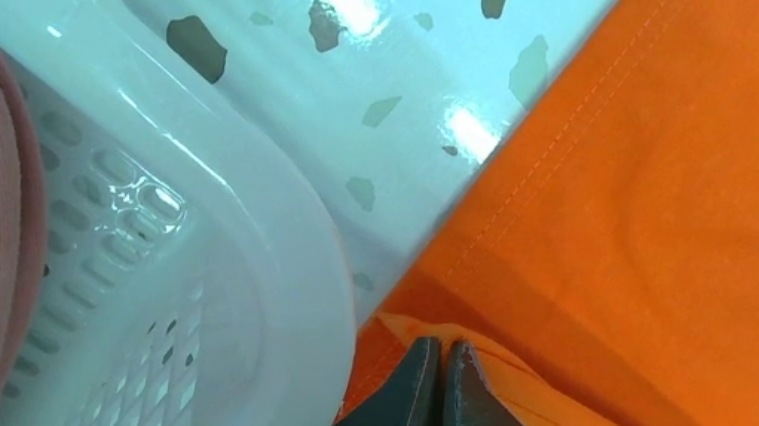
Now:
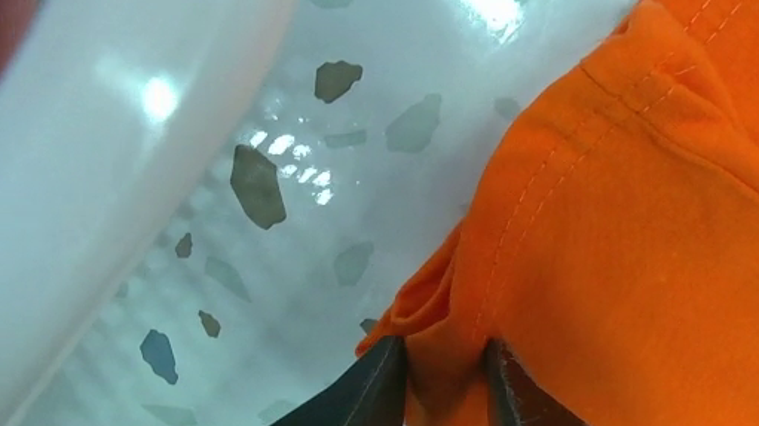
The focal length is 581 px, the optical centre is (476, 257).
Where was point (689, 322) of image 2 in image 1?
hidden
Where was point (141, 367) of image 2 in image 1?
out of view
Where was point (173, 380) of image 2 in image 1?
out of view
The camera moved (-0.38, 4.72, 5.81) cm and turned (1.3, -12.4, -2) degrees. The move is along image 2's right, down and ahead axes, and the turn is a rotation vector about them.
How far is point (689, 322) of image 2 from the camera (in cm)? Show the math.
In image 1: hidden, so can't triangulate
Estimated depth ≈ 14.4 cm
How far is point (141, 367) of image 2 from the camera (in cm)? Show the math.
In image 1: out of view, so can't triangulate
Estimated depth ≈ 15.8 cm
